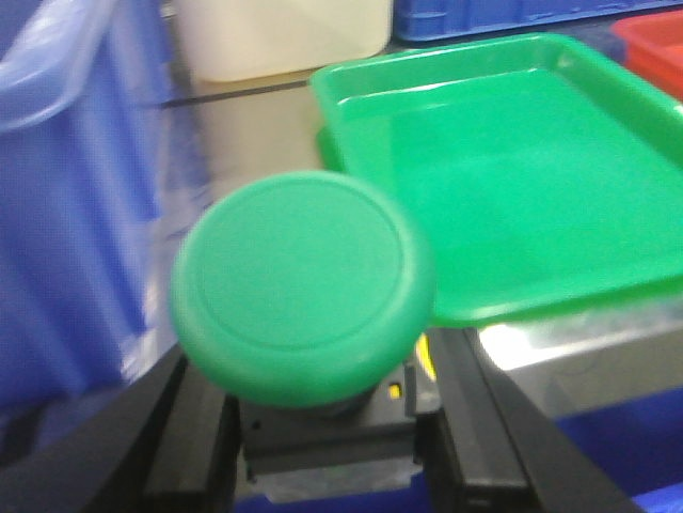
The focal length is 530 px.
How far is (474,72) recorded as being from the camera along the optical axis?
515 mm

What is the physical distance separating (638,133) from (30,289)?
16.58 inches

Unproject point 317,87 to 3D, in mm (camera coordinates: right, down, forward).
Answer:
(-8, -128, 465)

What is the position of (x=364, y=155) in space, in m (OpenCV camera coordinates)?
(0.030, -0.062, 0.428)

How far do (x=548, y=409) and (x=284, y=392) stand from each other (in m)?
0.212

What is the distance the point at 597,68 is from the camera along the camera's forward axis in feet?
1.498

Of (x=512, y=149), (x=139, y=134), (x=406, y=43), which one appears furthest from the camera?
(x=406, y=43)

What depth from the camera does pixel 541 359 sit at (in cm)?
25.6

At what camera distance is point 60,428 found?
23.5cm

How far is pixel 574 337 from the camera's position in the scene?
0.263 meters

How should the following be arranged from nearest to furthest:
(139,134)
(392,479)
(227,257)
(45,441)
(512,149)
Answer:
(227,257) < (392,479) < (45,441) < (139,134) < (512,149)

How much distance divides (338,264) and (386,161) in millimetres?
354

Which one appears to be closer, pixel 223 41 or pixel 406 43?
pixel 223 41

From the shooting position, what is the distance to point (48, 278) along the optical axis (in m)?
0.212

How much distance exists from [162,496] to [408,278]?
0.047 meters

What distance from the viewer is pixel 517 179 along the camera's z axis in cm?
38.4

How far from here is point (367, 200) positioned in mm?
81

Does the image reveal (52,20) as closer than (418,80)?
Yes

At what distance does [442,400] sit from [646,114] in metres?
0.405

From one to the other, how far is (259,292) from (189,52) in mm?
525

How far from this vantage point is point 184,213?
15.39 inches

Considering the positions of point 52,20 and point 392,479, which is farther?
point 52,20

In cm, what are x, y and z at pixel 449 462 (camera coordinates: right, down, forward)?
(1.8, 3.4, 7.8)
